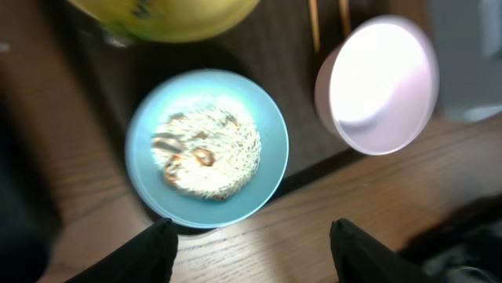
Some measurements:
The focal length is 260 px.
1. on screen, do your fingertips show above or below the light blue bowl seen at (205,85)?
below
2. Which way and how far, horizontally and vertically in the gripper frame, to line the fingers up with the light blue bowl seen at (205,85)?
4.0 centimeters to the left, 2.0 centimeters up
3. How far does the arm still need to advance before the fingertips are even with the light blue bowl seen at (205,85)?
14.3 centimeters
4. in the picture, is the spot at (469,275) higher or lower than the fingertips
lower
